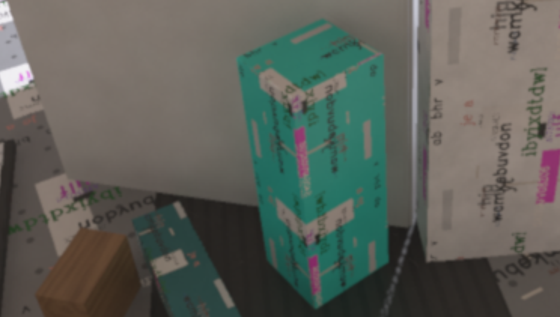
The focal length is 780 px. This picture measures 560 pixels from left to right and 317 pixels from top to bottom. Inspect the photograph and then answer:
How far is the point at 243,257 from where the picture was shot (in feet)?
2.303

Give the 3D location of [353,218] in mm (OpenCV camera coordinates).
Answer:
(58, 47, 618)

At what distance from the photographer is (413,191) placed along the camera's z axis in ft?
2.266

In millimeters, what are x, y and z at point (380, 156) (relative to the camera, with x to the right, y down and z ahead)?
(77, -2, 599)

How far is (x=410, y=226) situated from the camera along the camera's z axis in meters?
0.711

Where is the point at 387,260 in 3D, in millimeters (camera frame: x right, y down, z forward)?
(93, 87, 679)

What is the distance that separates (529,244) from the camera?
66.6 centimetres

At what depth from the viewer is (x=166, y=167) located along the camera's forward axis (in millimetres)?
752

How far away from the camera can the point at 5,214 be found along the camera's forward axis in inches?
29.82

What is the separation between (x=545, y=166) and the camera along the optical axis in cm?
60.9

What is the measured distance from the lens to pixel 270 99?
1.775 feet

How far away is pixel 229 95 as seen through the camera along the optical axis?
26.33 inches
